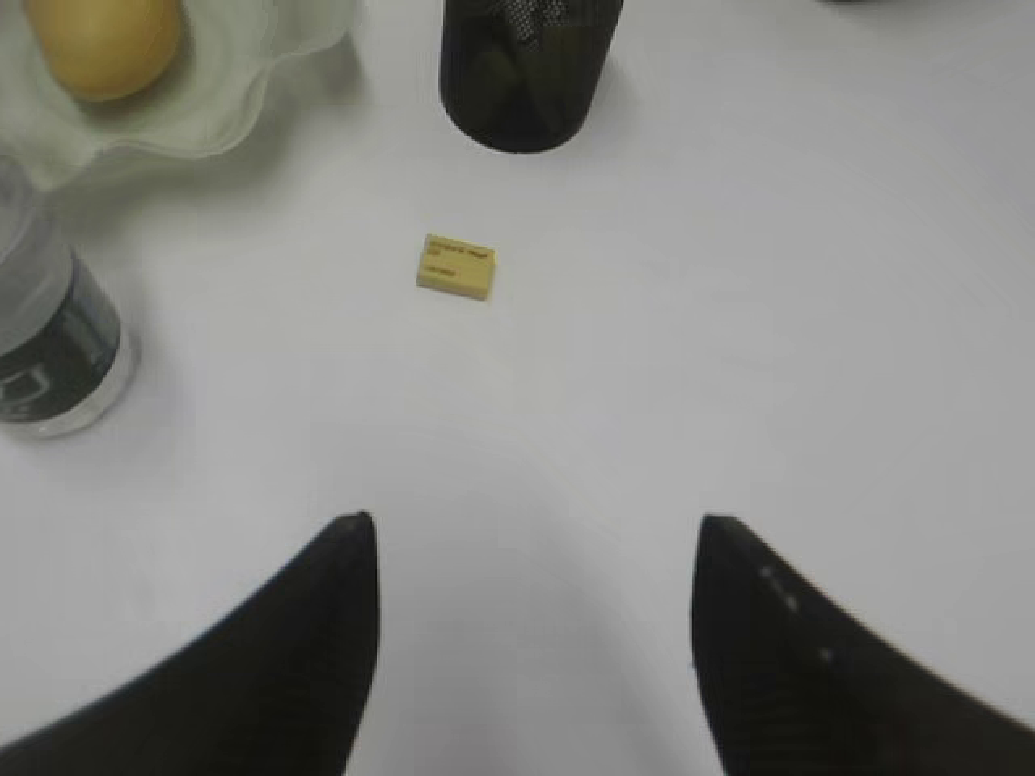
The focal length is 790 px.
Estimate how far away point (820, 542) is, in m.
0.331
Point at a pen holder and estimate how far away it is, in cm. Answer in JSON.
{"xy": [526, 67], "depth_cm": 33.9}
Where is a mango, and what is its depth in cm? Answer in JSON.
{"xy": [102, 39], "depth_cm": 32.6}
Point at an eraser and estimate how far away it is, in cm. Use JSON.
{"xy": [456, 267], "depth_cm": 34.3}
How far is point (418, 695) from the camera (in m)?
0.286
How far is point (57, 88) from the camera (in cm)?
35.8
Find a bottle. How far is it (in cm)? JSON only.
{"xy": [49, 340], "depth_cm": 25.2}
